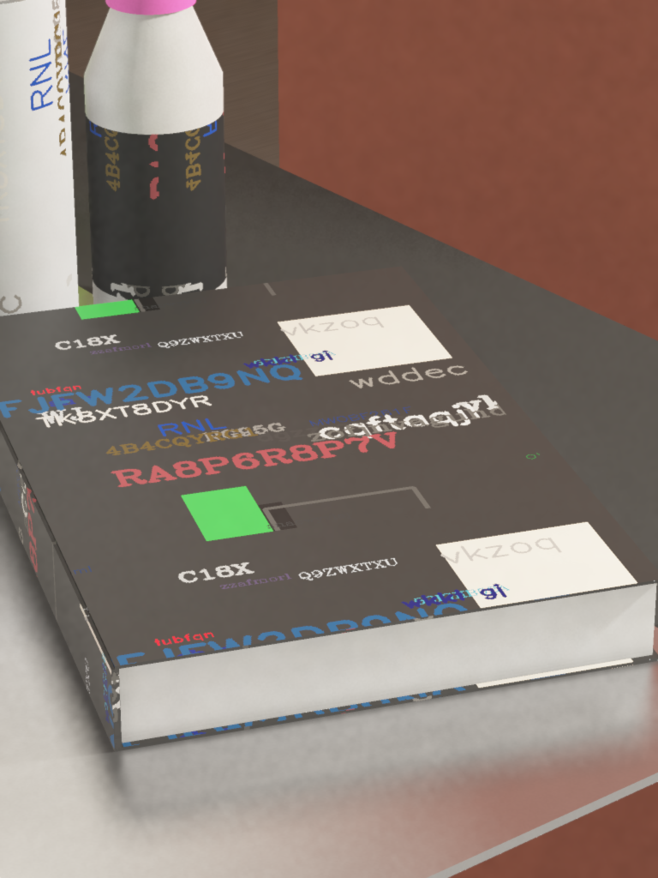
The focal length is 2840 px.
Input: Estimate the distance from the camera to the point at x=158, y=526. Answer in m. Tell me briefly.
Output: Roughly 0.804 metres.
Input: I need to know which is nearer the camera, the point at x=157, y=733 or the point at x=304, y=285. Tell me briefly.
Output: The point at x=157, y=733.
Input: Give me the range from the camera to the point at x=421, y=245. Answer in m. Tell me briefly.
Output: 1.062 metres or so.
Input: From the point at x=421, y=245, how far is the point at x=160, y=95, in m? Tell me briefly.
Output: ~0.158 metres
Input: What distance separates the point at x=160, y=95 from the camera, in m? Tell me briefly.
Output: The depth is 0.939 metres.
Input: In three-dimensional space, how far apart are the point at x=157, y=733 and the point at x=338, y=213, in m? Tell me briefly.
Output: Just about 0.379 metres.
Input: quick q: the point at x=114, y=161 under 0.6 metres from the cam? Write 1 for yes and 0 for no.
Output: 0
